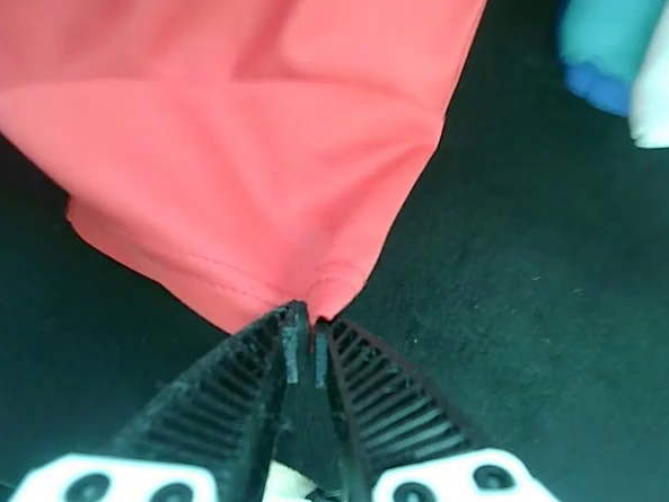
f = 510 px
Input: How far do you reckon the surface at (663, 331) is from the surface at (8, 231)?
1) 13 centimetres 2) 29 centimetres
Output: 2) 29 centimetres
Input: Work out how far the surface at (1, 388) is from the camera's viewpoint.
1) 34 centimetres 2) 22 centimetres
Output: 2) 22 centimetres
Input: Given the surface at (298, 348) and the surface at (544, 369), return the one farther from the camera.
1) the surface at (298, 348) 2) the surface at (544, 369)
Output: 2) the surface at (544, 369)
